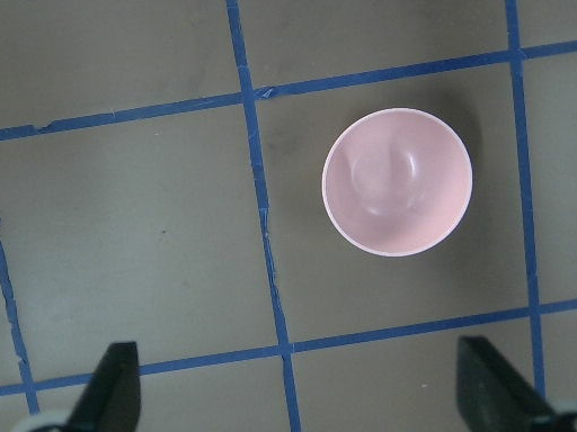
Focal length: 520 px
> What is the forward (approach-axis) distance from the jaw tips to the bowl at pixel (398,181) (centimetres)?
Roughly 30.8 cm.
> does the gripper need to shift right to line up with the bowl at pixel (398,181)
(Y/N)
Y.
